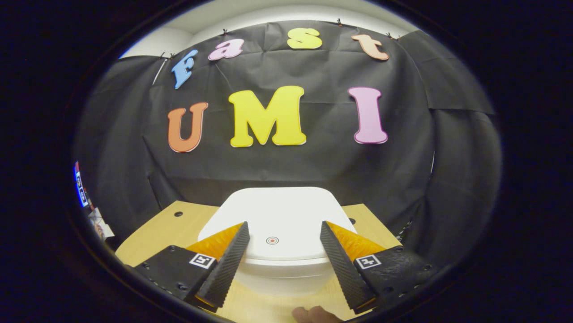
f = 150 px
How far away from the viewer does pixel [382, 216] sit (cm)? Close to 63.8 centimeters.
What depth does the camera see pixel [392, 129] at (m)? 0.525 meters.
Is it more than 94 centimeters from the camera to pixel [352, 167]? No.
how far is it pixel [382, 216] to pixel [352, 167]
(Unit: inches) 15.7 inches or so.
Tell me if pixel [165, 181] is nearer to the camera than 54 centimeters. No.
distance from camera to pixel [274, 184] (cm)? About 65.5 centimeters from the camera.
